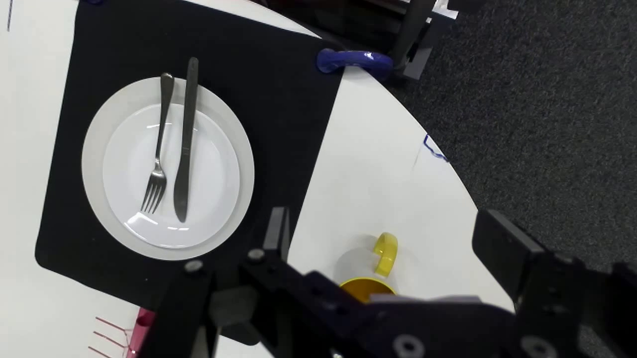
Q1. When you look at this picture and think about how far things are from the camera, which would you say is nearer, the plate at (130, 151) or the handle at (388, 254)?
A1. handle

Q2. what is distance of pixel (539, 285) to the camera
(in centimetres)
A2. 9.5

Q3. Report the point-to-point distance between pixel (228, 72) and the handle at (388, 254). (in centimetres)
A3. 30.5

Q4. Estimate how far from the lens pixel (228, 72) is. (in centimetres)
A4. 44.9

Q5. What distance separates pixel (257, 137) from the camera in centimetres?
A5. 45.4

